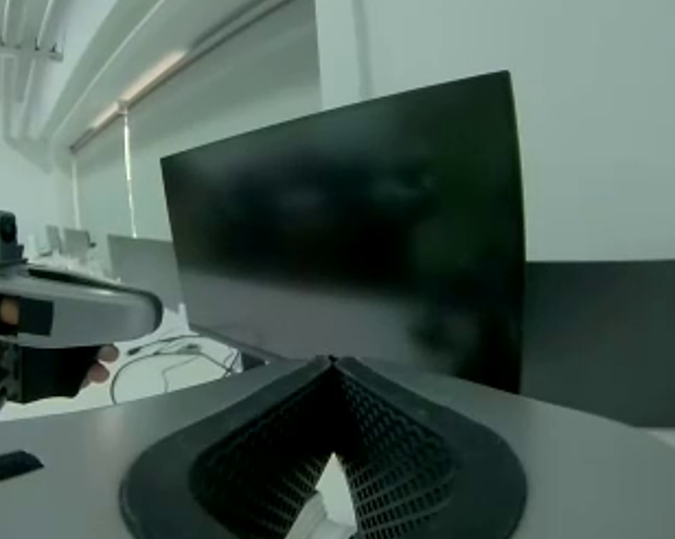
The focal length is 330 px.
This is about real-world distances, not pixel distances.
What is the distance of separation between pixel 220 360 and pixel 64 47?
1.943 m

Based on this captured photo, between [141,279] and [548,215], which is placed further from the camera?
[141,279]

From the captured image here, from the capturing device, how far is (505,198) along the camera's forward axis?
10.65 inches

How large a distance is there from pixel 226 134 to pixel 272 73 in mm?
301

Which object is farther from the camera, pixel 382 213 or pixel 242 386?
pixel 382 213

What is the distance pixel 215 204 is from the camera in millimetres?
504

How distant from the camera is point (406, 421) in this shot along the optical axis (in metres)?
0.083

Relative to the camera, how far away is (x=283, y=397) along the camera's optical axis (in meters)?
0.090

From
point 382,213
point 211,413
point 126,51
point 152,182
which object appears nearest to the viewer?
point 211,413

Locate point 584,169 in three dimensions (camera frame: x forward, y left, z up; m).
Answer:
(0.386, -0.347, 0.123)

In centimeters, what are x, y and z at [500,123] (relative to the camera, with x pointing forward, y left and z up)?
(25.0, -14.3, 12.0)

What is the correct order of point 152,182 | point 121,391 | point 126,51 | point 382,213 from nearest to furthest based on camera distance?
point 382,213
point 121,391
point 126,51
point 152,182

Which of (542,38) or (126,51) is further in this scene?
(126,51)

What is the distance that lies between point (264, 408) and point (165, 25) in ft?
4.566

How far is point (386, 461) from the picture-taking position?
92 millimetres

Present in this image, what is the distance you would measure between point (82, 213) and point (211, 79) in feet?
8.186

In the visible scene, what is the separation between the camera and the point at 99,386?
2.091ft

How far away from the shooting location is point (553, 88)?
14.74 inches

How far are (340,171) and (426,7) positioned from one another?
14.48 inches

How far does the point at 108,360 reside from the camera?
19.0cm

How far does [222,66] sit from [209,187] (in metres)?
0.835

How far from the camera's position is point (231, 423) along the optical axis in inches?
2.96

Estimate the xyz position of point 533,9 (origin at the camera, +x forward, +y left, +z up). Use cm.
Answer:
(34.6, -29.7, 36.4)
